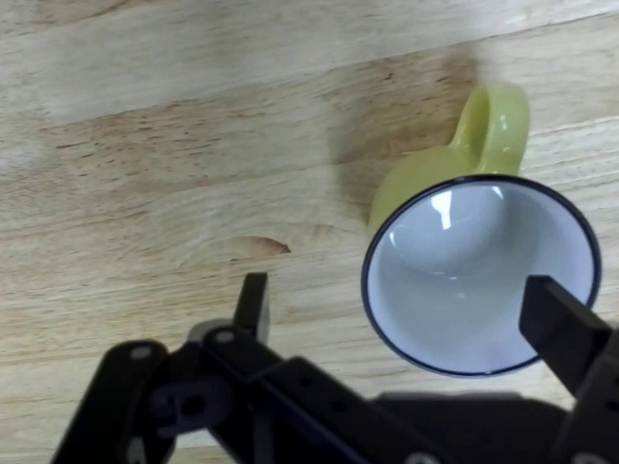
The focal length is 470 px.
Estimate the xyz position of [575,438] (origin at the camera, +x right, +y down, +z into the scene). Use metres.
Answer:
(0.042, 0.033, 0.074)

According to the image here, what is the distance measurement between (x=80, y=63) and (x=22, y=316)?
0.19 m

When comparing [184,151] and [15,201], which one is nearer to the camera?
[184,151]

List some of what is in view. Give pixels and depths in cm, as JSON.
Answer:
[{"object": "mug", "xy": [419, 177], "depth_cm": 21.0}]

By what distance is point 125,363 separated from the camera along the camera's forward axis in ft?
0.34

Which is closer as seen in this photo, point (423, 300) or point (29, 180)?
point (423, 300)

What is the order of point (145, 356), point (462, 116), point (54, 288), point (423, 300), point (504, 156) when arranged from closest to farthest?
point (145, 356)
point (504, 156)
point (462, 116)
point (423, 300)
point (54, 288)

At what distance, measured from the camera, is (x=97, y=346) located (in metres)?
0.34

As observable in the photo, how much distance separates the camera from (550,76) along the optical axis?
0.24 meters

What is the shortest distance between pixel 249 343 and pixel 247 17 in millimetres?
195

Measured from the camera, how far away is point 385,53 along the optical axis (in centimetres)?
24.8

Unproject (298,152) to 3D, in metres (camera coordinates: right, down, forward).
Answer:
(-0.007, -0.046, 0.272)

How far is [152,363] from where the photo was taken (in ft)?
0.34

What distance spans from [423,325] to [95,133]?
0.710ft

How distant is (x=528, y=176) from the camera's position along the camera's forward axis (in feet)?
0.87

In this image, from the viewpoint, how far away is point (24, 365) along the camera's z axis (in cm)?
35.5

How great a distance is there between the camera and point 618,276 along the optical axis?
0.28 meters

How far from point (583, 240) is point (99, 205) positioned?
26.5cm
